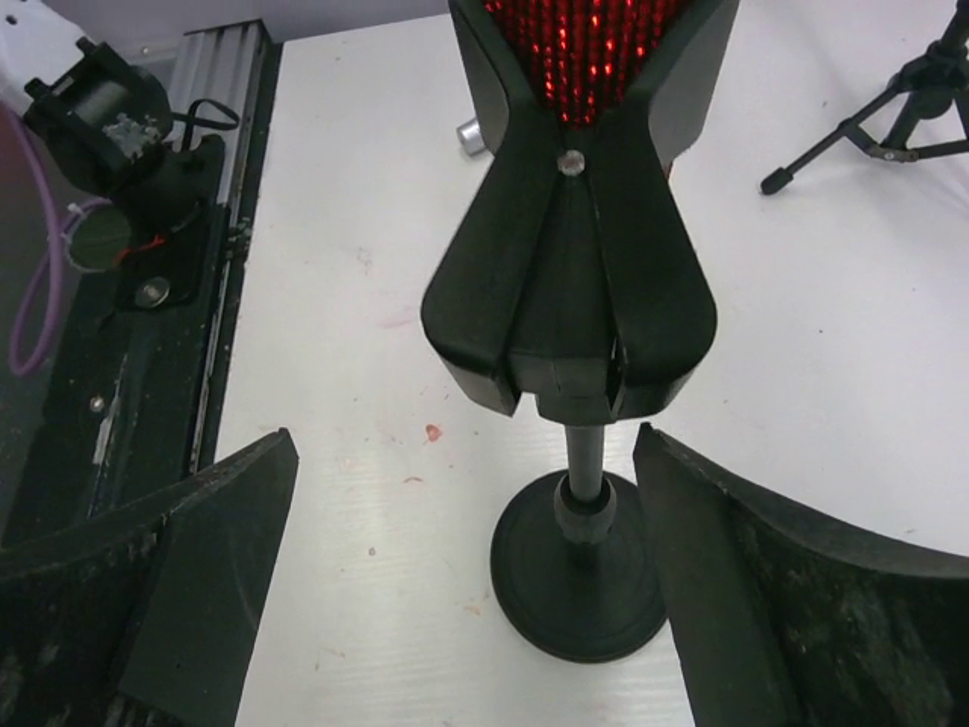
how far is the tripod stand seen at (933, 79) off the gripper centerline, left or right in millimetres?
=> 295 mm right or so.
If we only count the gripper's forward direction, how far is the tripod stand seen at (933, 79) from the fingertips in millimetres?
=> Looks like 302 mm.
